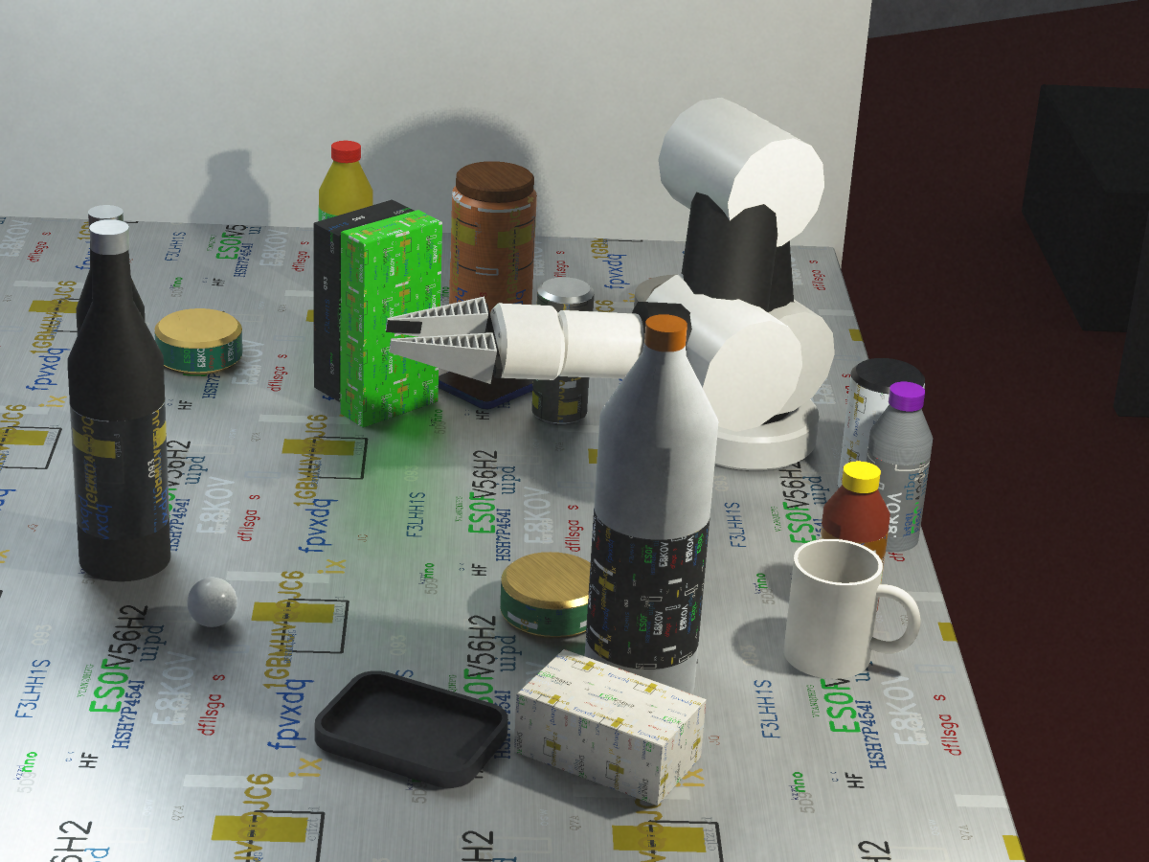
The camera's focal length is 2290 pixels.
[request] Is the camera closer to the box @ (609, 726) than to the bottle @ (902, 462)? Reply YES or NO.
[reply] YES
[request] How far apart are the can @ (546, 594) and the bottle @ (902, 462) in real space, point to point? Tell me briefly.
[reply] The distance is about 0.34 meters.
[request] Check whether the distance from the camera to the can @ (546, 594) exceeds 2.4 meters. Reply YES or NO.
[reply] NO
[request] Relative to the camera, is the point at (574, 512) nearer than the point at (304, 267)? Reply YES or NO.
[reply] YES
